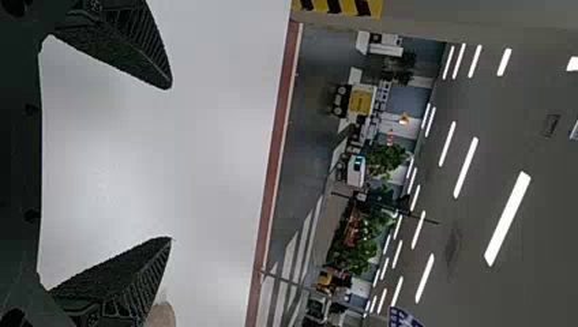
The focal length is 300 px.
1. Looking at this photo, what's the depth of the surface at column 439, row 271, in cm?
approximately 580.2 centimetres
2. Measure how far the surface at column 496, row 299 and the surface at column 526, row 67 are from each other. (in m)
approximately 3.344 metres
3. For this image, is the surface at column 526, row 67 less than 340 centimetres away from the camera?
nope
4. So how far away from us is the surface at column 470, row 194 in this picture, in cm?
approximately 528.1 centimetres
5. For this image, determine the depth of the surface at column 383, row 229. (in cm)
approximately 1173.3 centimetres
